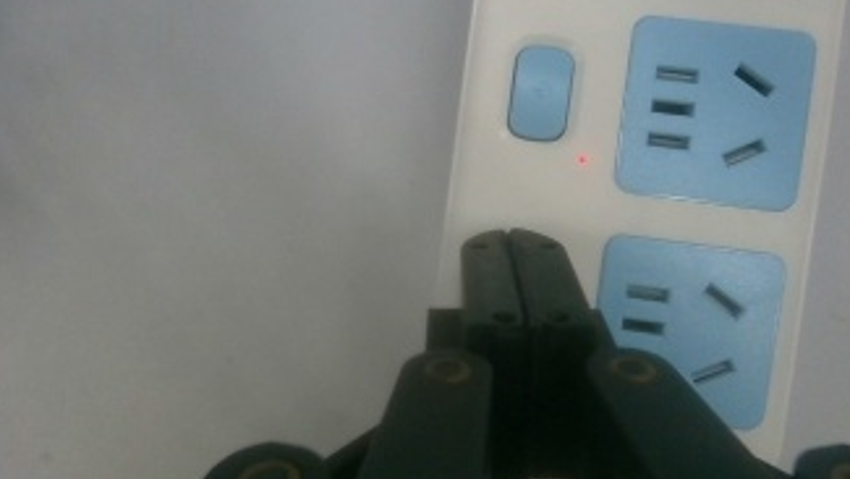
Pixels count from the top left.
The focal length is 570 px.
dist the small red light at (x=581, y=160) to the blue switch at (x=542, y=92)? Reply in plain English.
A straight line from the small red light at (x=581, y=160) to the blue switch at (x=542, y=92) would be 1.5 cm long.

